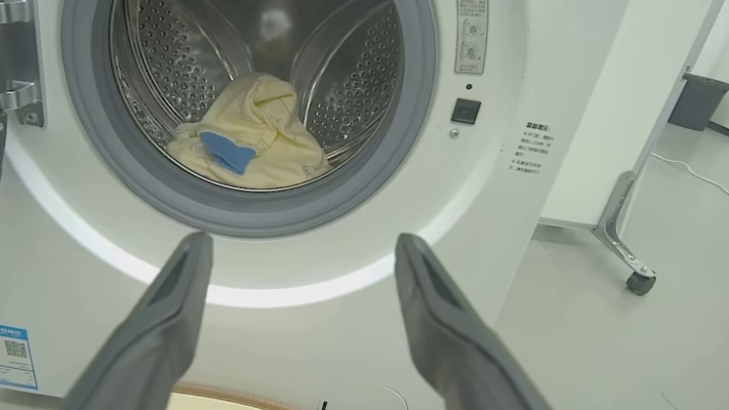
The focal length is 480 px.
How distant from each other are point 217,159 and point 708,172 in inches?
94.38

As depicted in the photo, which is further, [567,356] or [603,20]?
[567,356]

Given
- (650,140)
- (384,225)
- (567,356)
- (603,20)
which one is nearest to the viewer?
(603,20)

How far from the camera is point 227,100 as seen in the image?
0.600 metres

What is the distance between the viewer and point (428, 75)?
15.73 inches

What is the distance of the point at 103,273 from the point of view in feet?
1.487

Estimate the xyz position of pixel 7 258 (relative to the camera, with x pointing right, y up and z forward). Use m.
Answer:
(-0.361, -0.056, 0.438)

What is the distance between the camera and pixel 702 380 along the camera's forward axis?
926 mm

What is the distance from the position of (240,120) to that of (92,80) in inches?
8.98

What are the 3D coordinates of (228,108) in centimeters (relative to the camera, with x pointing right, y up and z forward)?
(-17.6, 12.4, 59.5)

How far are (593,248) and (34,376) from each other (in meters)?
1.259

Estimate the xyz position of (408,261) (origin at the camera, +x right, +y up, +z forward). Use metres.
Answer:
(0.008, -0.011, 0.097)

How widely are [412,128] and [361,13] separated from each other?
1.170 ft

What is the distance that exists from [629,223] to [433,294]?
1.631 metres

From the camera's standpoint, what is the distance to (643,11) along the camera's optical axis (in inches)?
40.54

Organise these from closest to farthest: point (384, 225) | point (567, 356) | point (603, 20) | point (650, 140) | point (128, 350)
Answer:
point (128, 350)
point (603, 20)
point (384, 225)
point (567, 356)
point (650, 140)

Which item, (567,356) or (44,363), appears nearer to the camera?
(44,363)

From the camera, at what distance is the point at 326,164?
0.591 metres

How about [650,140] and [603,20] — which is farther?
[650,140]

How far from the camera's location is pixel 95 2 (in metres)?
0.345

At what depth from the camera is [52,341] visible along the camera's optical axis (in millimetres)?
493

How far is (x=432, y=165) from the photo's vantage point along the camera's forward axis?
0.442 metres

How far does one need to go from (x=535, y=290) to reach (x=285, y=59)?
2.370ft
